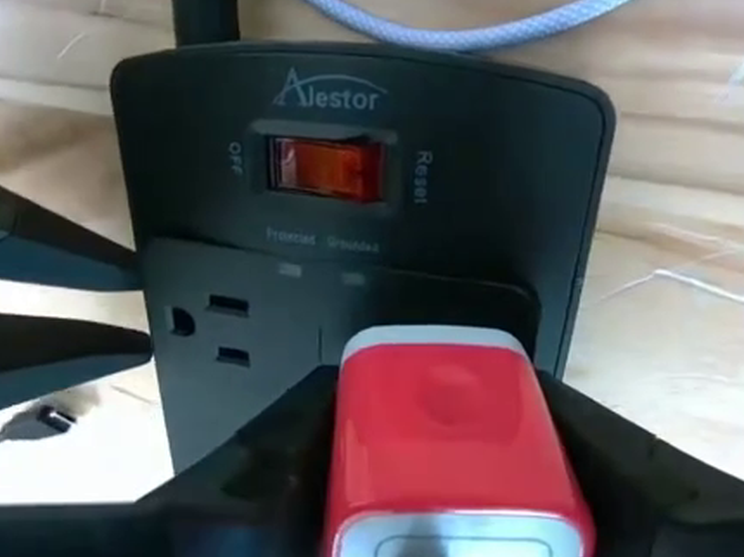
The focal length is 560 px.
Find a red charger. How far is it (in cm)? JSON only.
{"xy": [459, 518], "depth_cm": 6.5}
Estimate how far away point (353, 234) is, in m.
0.11
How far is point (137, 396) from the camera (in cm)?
16.0
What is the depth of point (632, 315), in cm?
11.2
